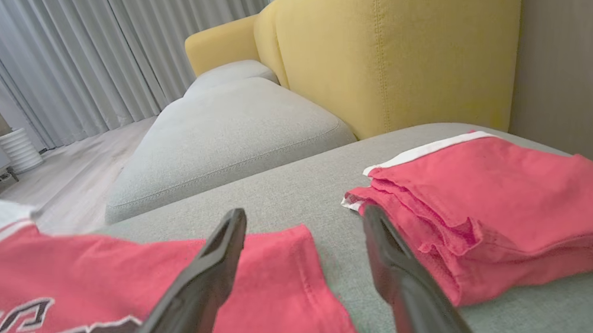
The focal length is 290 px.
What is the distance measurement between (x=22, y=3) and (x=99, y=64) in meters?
0.83

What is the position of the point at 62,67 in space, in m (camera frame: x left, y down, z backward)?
(2.495, -1.053, -3.157)

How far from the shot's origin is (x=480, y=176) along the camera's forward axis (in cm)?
22.2

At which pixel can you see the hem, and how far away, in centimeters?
[323,309], 16.9 centimeters

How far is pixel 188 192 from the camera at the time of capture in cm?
56.6

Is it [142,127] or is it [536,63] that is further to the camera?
[142,127]

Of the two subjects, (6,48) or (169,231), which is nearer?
(169,231)

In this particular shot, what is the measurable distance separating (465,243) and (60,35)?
4.09 meters

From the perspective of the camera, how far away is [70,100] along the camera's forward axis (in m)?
3.28

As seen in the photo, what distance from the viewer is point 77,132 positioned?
339.8cm

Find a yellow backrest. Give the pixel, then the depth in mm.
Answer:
(396, 45), 512 mm

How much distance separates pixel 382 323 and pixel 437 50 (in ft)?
1.64

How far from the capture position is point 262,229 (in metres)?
0.28

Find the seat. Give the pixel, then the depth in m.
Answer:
(553, 312), 0.150 m

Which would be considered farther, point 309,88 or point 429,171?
point 309,88

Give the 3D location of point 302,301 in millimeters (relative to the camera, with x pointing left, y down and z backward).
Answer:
(-3, 86, -178)

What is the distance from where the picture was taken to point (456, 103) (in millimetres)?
563

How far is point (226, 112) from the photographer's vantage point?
854 millimetres

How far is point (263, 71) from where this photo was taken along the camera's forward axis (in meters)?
1.78

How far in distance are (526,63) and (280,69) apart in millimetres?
1242
